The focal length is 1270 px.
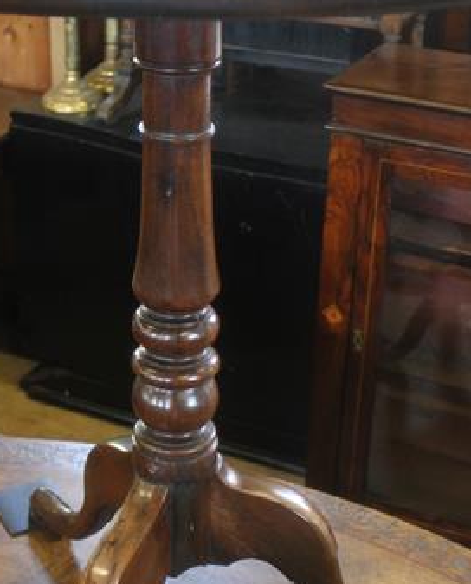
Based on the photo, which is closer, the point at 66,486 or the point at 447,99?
the point at 66,486

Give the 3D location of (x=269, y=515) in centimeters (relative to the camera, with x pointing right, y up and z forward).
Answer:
(3, -20, 112)

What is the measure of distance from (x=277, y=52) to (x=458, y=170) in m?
0.77

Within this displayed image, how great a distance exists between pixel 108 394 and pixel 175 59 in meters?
1.55

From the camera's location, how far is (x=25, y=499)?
137 cm

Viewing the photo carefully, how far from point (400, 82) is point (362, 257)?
9.7 inches

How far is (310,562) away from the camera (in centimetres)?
113

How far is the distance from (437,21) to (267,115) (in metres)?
0.78

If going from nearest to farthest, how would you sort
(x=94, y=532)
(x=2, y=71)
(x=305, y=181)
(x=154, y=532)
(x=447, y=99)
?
(x=154, y=532) < (x=94, y=532) < (x=447, y=99) < (x=305, y=181) < (x=2, y=71)

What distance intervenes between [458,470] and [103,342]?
763 mm

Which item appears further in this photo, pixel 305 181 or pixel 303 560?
pixel 305 181

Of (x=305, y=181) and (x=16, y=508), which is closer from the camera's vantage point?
(x=16, y=508)

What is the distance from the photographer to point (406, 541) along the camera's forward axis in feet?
4.42

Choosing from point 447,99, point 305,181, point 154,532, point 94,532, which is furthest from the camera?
point 305,181

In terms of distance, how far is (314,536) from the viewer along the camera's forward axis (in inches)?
44.3

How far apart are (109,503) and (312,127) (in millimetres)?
1160

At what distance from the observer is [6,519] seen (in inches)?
53.1

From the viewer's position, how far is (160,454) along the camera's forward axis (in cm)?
109

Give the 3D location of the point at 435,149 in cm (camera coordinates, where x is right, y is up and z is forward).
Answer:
(26, 19, 171)

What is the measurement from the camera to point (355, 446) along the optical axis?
1961mm

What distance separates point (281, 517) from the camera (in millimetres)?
1120

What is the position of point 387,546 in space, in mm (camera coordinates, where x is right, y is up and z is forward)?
(162, -271, 1339)

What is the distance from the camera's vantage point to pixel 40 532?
134 cm
